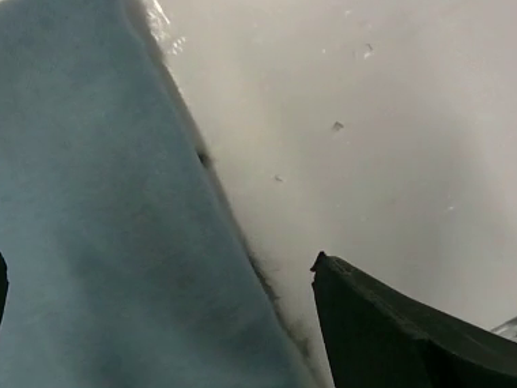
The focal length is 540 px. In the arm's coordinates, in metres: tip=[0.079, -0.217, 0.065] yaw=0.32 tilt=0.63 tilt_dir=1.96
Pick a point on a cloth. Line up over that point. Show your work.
Cloth: pixel (15, 228)
Spot straight below the gripper: (170, 219)
Gap right in the picture ≈ -0.057 m
Gap up in the picture ≈ -0.002 m
Picture right, in the arm's axes = (cos(yaw), sin(yaw)) = (cos(0.32), sin(0.32)) = (0.949, 0.315)
Picture up, in the arm's axes = (-sin(yaw), cos(yaw)) = (-0.315, 0.949)
Move = gap right · picture right + gap up · picture up = -0.057 · (0.949, 0.315) + (-0.002) · (-0.315, 0.949) = (-0.053, -0.020) m
New position = tip + move = (0.079, -0.217) + (-0.053, -0.020) = (0.026, -0.237) m
Length of the move = √((-0.053)² + (-0.020)²) = 0.057 m
Lined up to begin with (within 0.02 m)? 0.057 ≥ 0.02, so no
